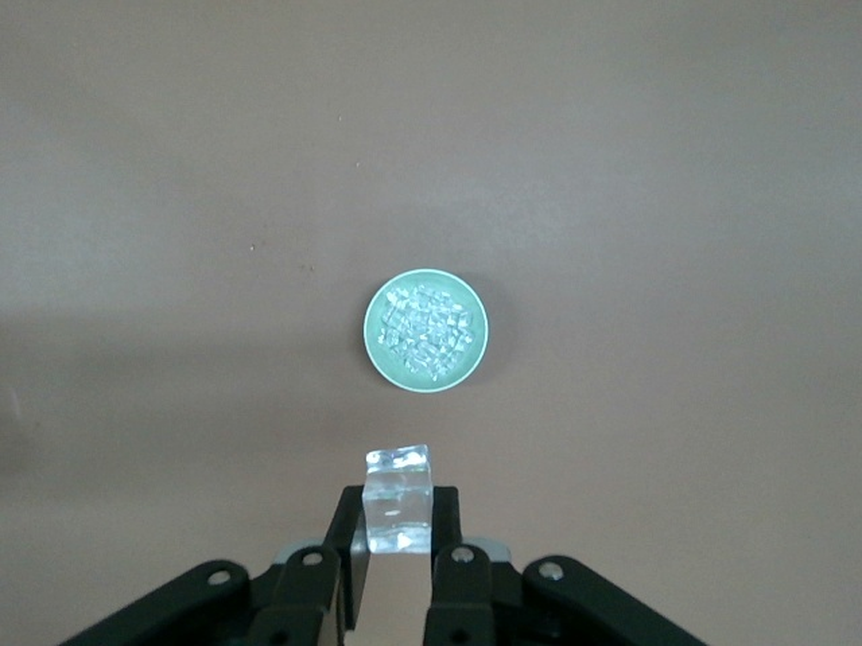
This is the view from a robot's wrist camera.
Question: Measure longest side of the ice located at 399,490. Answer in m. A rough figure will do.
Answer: 0.03 metres

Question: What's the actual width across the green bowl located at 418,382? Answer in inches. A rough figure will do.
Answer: 5 inches

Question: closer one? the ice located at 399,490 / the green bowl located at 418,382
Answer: the ice

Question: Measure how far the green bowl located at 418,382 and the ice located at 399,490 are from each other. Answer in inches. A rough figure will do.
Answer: 17 inches

